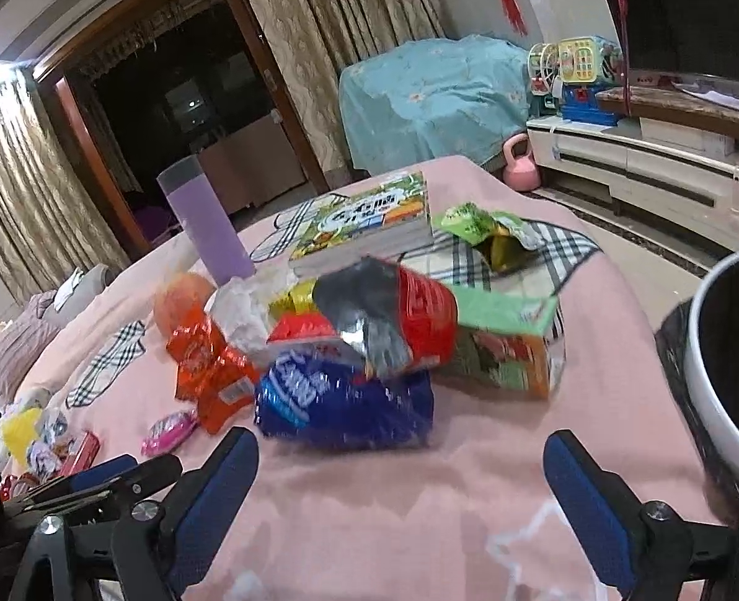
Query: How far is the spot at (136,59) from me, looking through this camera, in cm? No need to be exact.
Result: 252 centimetres
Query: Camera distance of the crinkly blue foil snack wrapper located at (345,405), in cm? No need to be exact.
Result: 19 centimetres
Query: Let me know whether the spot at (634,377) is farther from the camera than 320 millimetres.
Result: no
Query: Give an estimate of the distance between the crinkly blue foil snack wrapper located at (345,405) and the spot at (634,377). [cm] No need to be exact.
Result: 16 centimetres
